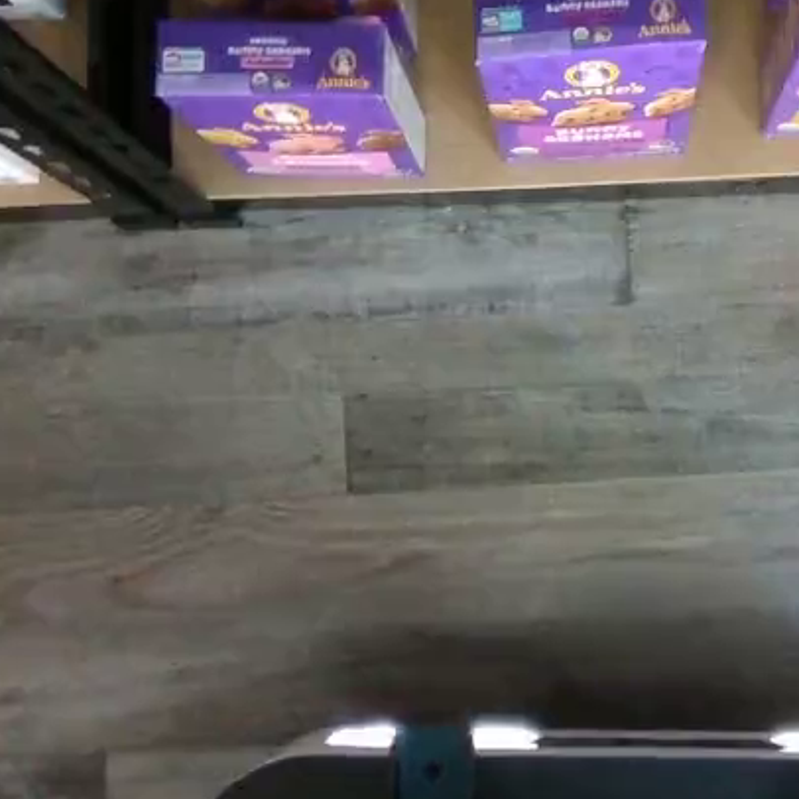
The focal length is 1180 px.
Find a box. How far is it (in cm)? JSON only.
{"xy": [589, 69], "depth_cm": 73.7}
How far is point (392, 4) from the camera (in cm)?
82.1
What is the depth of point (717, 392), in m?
0.96
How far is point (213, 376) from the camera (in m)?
0.98
